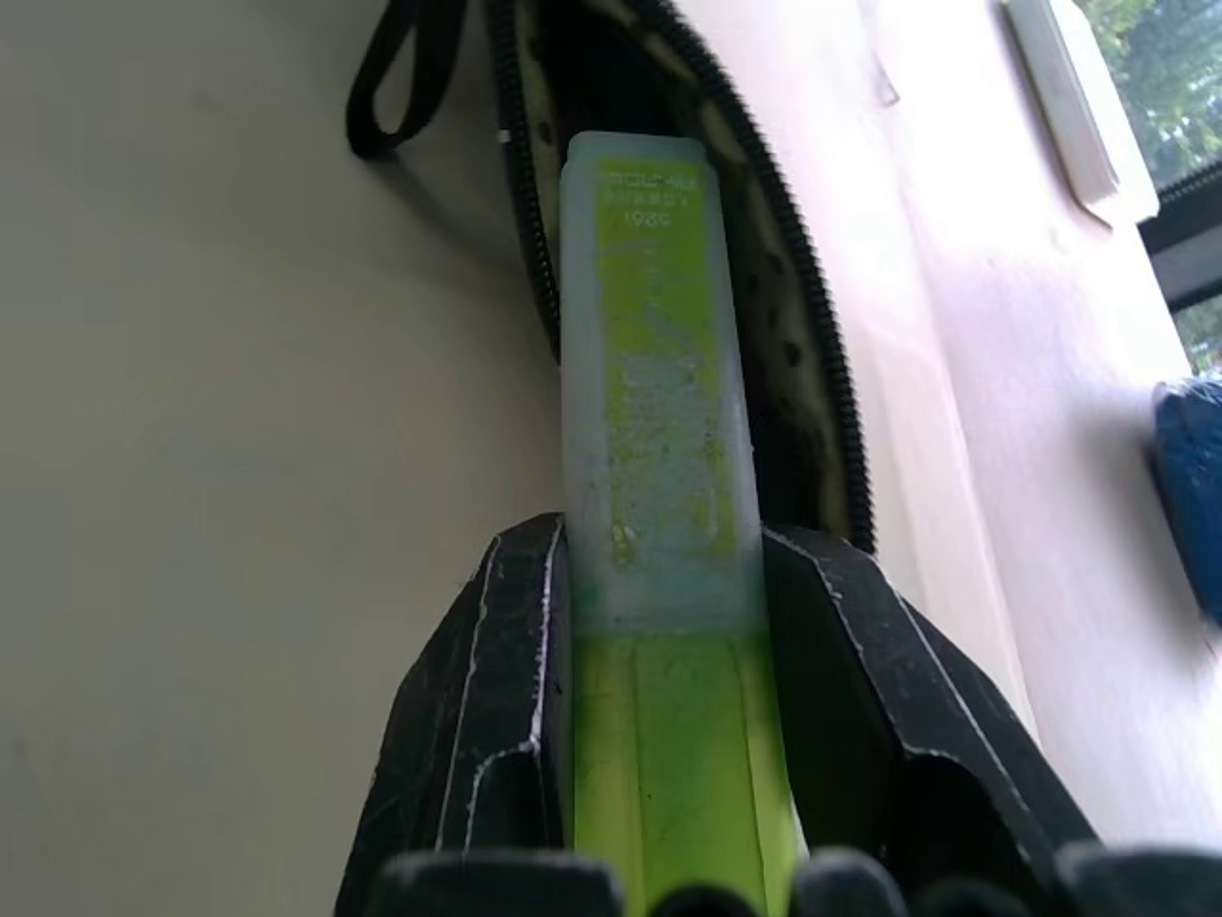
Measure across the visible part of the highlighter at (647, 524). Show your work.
Real span ≈ 2.4 cm
Endpoints: (566, 527), (758, 522)
Span in the image = sqrt((758 - 566)^2 + (527 - 522)^2) = 192 px
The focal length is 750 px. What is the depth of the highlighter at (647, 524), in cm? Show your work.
Distance from the camera = focal length * real span / span in the image = 750 * 2.4 / 192 = 9.4 cm
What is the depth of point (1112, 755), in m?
0.248
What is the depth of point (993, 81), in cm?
43.2
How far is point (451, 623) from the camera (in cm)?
7.2
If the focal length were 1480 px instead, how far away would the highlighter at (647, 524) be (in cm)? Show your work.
Distance from the camera = focal length * real span / span in the image = 1480 * 2.4 / 192 = 18.5 cm
